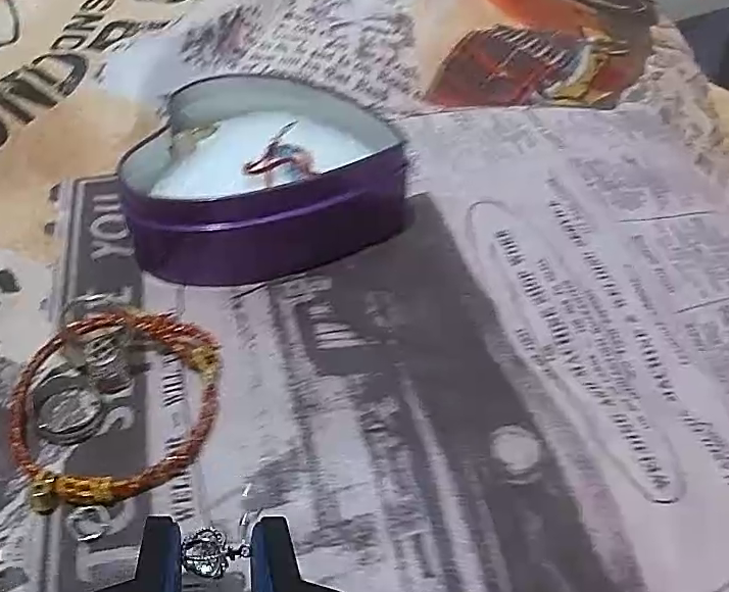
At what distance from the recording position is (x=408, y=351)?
0.180 metres

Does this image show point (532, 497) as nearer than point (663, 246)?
Yes

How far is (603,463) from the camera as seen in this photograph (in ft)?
0.500

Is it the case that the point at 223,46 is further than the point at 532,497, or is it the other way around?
the point at 223,46

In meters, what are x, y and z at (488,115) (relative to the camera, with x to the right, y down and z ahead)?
(0.062, -0.085, 0.289)

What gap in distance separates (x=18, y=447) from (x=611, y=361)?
0.176 metres

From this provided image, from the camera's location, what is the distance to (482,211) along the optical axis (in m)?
0.236

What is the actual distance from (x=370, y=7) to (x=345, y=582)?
31.2 centimetres

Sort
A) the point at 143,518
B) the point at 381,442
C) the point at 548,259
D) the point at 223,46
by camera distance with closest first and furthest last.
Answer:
the point at 143,518 < the point at 381,442 < the point at 548,259 < the point at 223,46

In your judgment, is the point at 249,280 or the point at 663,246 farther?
the point at 663,246

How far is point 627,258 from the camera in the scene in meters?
0.224

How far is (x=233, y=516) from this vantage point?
13.7cm

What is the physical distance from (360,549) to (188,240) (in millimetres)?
109

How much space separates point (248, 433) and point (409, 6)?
0.291 m

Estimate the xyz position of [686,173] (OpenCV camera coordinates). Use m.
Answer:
(0.163, -0.064, 0.281)

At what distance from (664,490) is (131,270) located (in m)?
0.181

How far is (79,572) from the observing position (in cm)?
12.1

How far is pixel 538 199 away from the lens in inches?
9.58

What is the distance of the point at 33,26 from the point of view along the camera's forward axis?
0.329m

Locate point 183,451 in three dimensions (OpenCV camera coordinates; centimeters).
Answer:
(-4.5, 3.9, 14.9)

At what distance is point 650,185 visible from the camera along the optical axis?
0.862ft

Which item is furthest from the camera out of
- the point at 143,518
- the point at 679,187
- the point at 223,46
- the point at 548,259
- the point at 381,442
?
the point at 223,46

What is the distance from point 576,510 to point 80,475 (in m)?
0.124
